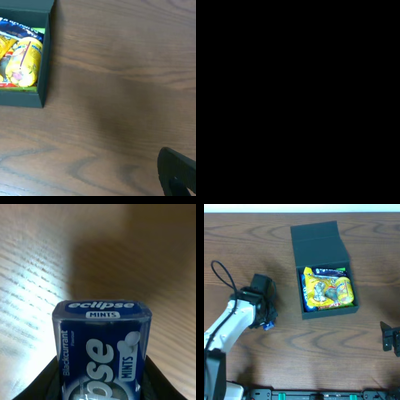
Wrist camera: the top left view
[request] Which is the more distant of the spot at (35, 149) and the spot at (132, 74)? Answer in JSON.
[reply] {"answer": "spot at (132, 74)"}
[request] Quick one: the spot at (24, 182) or the spot at (22, 24), which is farther out from the camera? Answer in JSON.
[reply] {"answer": "spot at (22, 24)"}
[request] Which is at less depth: the spot at (168, 182) or the spot at (20, 118)? Answer in JSON.
[reply] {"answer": "spot at (168, 182)"}
[request] How far do you reckon the spot at (132, 74) is from the spot at (20, 118) (inches)? Answer in JSON.
[reply] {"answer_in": 10.3}
